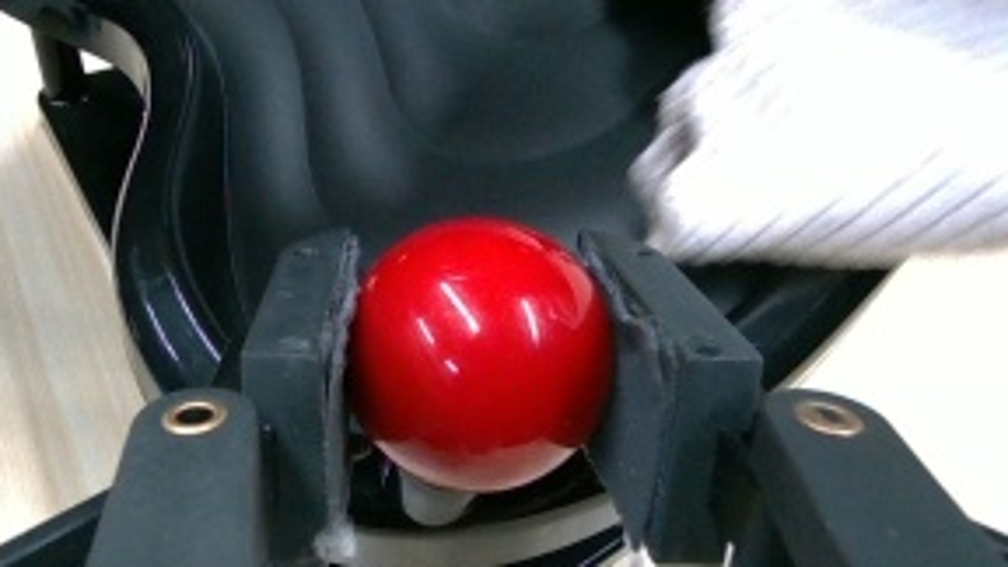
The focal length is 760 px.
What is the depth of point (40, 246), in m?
0.277
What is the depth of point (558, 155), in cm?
17.4
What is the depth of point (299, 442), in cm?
7.2
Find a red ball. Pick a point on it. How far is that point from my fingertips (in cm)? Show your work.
Where the fingertips would meet: pixel (457, 296), depth ≈ 11.2 cm
Red ball: pixel (477, 348), depth ≈ 7.9 cm
Ahead = object depth - fingertip depth = 7.9 - 11.2 = -3.3 cm
Right of the fingertips ≈ -0.1 cm
Down from the fingertips ≈ 0.3 cm
Total distance = √(ahead² + right² + down²) = √((-3.3)² + (-0.1)² + 0.3²) = 3.3 cm
